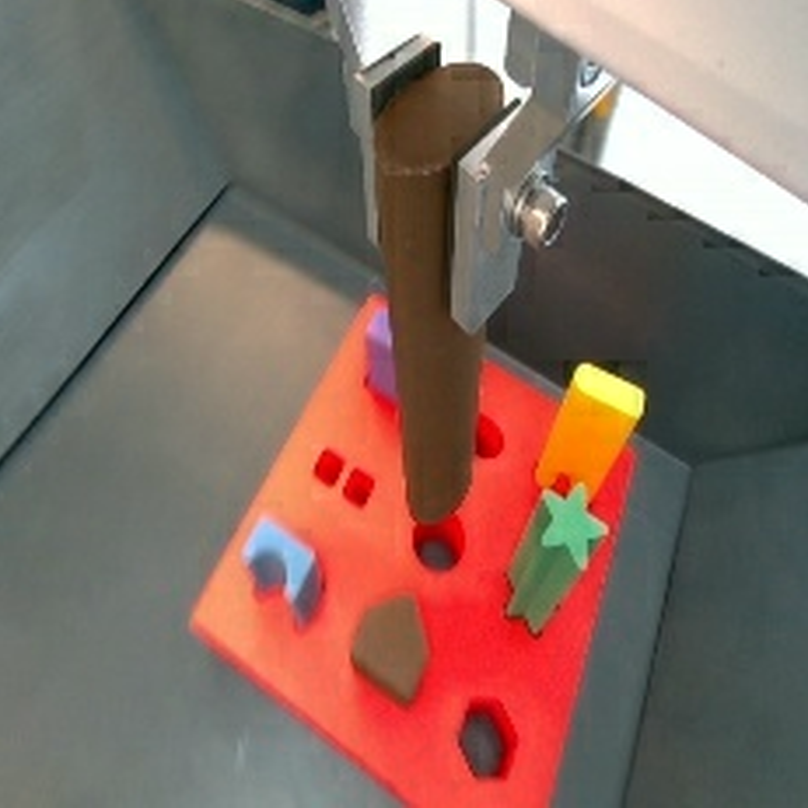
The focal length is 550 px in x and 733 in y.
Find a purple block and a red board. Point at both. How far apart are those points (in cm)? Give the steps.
Purple block: at (383, 372), depth: about 39.9 cm
Red board: at (362, 529), depth: about 37.3 cm
Offset across the image: about 8.1 cm
Depth offset = 39.9 - 37.3 = 2.6 cm
Straight-line distance = sqrt(offset across the image^2 + depth offset^2) = sqrt(8.1^2 + 2.6^2) = 8.5 cm
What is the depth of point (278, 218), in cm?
55.5
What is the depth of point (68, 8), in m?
0.480
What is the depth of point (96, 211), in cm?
48.4
